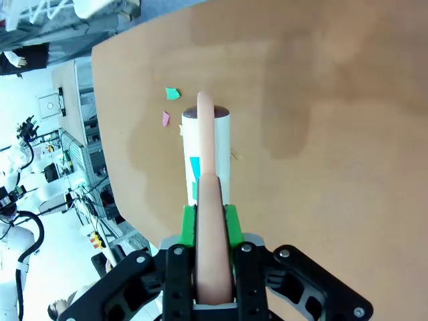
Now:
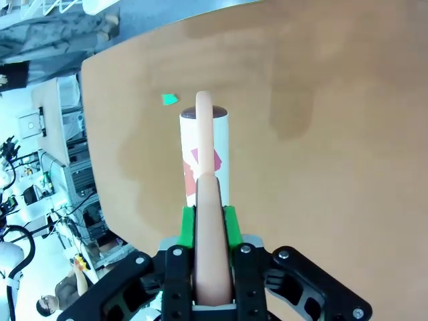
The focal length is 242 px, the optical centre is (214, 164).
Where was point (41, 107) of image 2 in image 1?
[60, 87]
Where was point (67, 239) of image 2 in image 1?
[84, 216]
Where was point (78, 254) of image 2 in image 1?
[94, 232]
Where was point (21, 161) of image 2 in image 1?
[42, 139]
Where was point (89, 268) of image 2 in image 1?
[104, 246]
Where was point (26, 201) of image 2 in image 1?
[47, 178]
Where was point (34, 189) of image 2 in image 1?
[55, 166]
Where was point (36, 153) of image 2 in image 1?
[57, 131]
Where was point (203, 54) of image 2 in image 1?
[206, 47]
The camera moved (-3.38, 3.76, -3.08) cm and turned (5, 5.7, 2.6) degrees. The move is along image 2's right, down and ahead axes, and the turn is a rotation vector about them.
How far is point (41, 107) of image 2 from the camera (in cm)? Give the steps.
Same point in image 1: (60, 87)
Lens distortion: too large to triangulate
Depth ≈ 162.1 cm
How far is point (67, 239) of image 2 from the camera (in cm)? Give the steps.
Same point in image 1: (84, 216)
Lens distortion: too large to triangulate
Depth ≈ 193.1 cm
